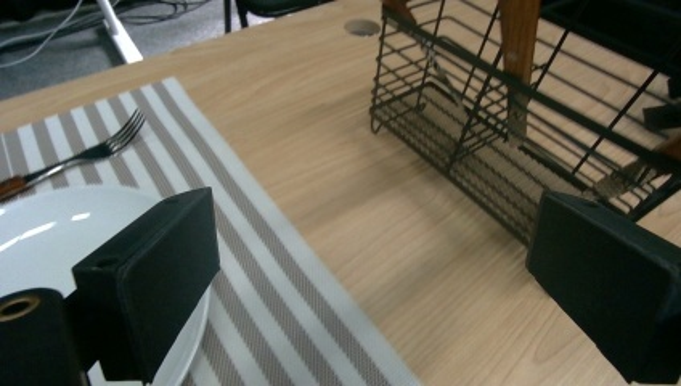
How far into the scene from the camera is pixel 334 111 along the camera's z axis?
1.180 feet

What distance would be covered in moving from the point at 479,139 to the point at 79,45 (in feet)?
6.175

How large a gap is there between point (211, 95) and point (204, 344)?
256mm

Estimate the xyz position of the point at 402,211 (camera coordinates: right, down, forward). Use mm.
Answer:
(50, 15, 285)

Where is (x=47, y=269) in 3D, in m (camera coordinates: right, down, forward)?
(-0.202, 0.052, 0.239)

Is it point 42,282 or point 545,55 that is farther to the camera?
point 545,55

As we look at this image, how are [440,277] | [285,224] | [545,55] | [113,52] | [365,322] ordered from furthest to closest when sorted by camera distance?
[113,52] > [545,55] > [285,224] > [440,277] > [365,322]

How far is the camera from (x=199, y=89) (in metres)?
0.375

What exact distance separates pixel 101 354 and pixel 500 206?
26.4cm

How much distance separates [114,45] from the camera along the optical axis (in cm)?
155.2

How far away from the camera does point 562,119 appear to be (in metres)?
0.371

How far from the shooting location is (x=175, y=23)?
168.1 centimetres

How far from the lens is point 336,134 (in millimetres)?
339

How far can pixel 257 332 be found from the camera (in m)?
0.222

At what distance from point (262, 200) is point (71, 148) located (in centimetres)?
18.9

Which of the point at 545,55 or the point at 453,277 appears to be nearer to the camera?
the point at 453,277

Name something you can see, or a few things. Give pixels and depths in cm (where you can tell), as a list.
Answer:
- plate [48,240]: 25.1 cm
- caddy [514,135]

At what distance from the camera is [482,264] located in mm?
257
